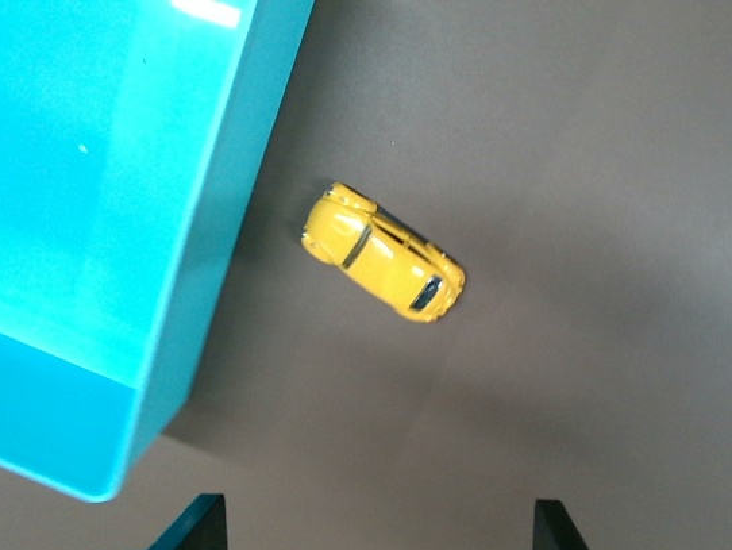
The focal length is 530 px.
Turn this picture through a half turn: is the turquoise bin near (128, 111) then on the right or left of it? Right
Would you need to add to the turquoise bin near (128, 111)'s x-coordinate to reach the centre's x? Yes
